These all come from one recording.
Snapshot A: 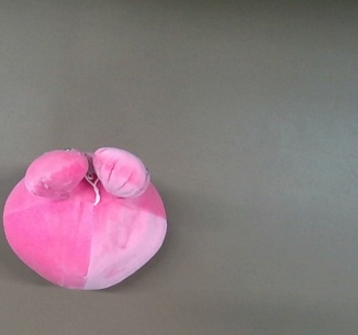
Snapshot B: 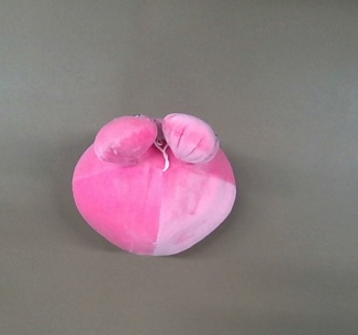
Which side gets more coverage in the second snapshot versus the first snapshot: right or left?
left
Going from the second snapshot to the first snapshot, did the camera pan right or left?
right
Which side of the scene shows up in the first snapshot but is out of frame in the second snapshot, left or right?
right
